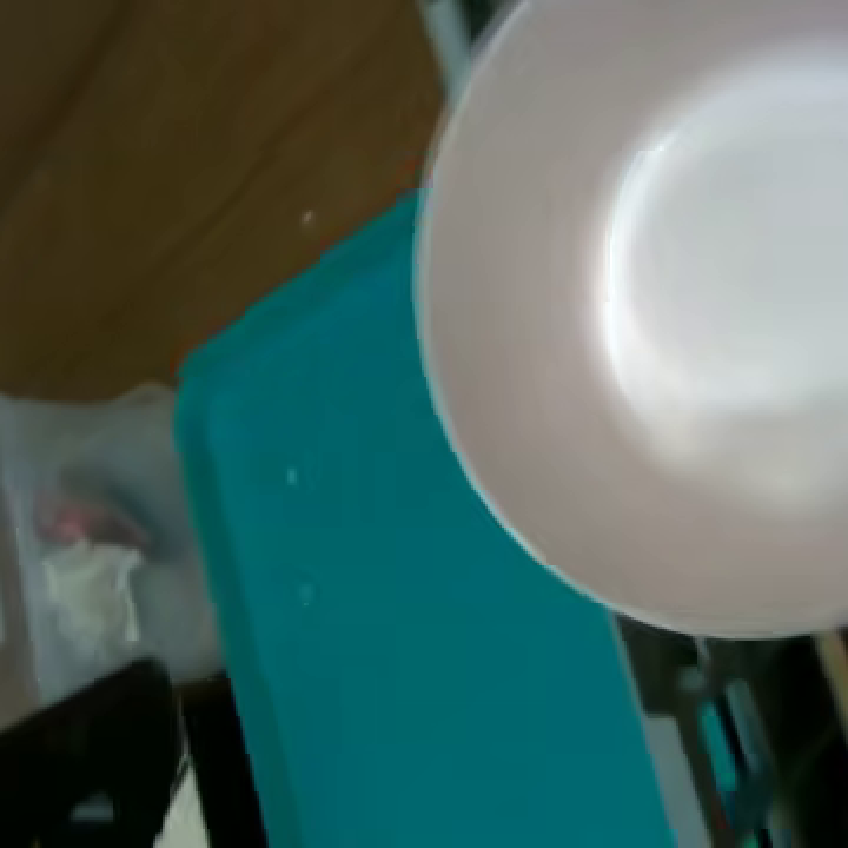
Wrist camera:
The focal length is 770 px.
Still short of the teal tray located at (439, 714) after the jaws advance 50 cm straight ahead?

no

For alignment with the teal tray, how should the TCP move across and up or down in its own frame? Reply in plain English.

4.8 cm left and 20.2 cm down.

